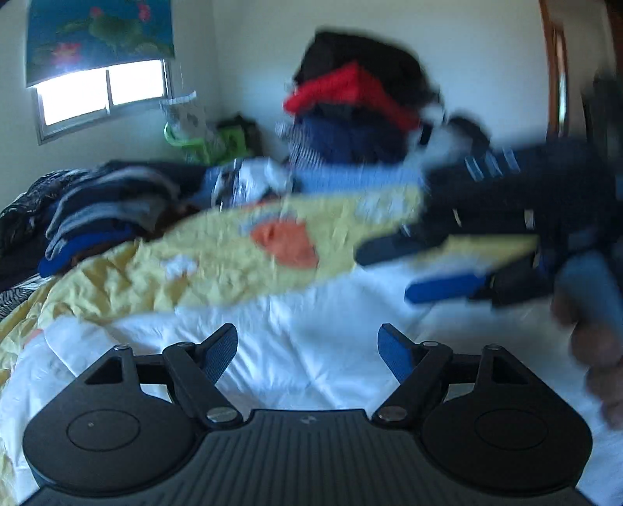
For this image, determine the depth of the yellow sheet located at <218, 265>.
0.361 metres

distance from camera to the white quilted garment located at <295, 350>?
0.200 metres

How far is the yellow sheet located at <218, 265> to the white quilted garment located at <295, 350>?
0.200 metres

camera to the spot at pixel <222, 278> distance pls
0.335 metres

